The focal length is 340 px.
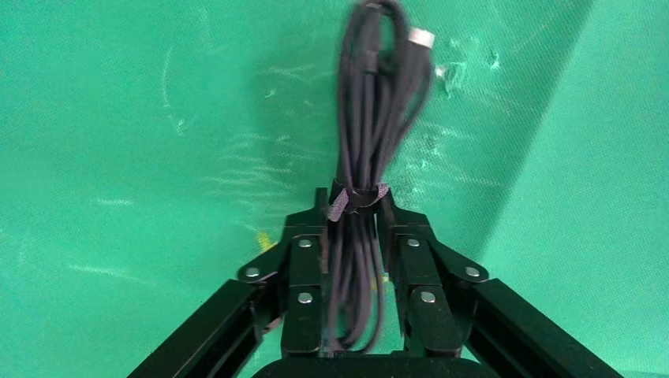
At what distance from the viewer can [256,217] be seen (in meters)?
0.178

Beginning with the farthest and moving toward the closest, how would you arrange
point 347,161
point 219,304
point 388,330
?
point 388,330, point 347,161, point 219,304

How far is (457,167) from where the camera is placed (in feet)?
0.555

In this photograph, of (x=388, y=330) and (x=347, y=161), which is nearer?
(x=347, y=161)

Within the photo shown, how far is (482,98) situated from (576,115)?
0.047m

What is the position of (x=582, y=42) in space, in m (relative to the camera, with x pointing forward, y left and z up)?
(0.156, -0.113, 0.069)

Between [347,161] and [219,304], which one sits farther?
[347,161]

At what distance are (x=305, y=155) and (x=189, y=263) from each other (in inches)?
3.41

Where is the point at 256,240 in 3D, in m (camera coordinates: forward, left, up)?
(0.181, 0.042, -0.025)

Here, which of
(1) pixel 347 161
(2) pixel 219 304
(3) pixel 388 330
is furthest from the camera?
(3) pixel 388 330

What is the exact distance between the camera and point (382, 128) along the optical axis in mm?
146

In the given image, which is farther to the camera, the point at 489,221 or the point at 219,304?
the point at 489,221

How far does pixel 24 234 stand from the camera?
182 mm

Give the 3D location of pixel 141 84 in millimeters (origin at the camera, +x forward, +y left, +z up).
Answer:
(163, 93, 52)

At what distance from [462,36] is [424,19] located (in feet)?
0.063

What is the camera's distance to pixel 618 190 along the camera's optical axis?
17.2 centimetres

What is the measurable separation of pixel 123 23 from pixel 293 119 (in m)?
0.089

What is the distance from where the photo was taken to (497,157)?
16.8 cm

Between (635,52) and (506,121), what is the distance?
0.064 meters

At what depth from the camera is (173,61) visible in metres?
0.160

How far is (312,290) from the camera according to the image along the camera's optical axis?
0.320 ft

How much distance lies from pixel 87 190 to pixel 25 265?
0.060 metres

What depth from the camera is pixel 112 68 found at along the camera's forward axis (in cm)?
16.2
